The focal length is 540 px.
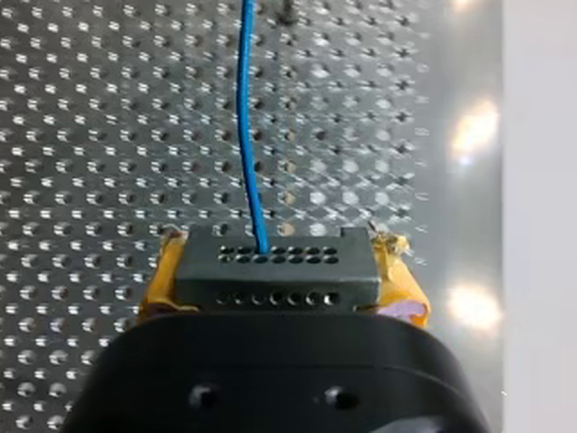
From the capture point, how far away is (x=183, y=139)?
0.348 m

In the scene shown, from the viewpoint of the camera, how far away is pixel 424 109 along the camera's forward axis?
0.349 metres

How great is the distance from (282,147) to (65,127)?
0.139 metres

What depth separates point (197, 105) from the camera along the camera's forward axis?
0.353 meters

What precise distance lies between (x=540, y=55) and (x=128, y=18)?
26.6 centimetres

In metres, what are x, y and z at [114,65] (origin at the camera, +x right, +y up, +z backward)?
(-0.112, 0.097, -0.351)

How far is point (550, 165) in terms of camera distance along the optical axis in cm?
35.4

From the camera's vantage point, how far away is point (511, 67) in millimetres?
358

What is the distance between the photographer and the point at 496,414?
0.338 m

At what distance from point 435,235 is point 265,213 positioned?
0.355ft

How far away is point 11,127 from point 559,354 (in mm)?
379

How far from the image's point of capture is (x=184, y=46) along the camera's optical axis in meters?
0.350

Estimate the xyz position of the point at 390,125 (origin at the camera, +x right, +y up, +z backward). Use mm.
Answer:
(64, 58, -346)

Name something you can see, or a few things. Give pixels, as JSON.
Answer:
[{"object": "connector", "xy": [274, 271]}]

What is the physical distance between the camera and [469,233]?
0.346 meters
